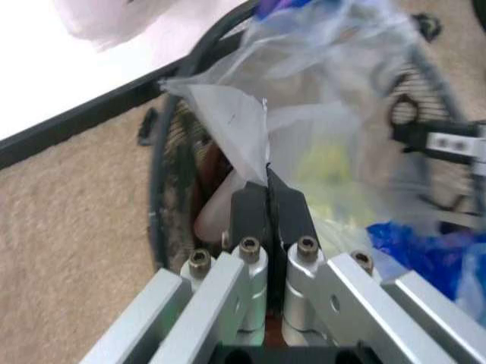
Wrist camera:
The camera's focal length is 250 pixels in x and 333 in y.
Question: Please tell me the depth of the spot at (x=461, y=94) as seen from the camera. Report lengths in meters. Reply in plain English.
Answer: Close to 0.525 m.

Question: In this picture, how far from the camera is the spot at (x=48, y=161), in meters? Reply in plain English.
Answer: The depth is 0.450 m.

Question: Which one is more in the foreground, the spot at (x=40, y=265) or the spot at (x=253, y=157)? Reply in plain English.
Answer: The spot at (x=253, y=157) is nearer.

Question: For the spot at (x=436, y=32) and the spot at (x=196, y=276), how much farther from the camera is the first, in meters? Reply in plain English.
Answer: The spot at (x=436, y=32) is 0.471 m farther back.

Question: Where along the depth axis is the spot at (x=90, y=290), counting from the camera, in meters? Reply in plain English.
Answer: Close to 0.408 m.

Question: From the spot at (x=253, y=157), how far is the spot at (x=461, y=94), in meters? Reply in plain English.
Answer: Around 0.623 m.

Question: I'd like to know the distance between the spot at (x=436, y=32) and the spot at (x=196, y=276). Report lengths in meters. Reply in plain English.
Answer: About 0.719 m apart.

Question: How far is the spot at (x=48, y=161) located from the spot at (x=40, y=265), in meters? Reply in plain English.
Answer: That's roughly 0.141 m.

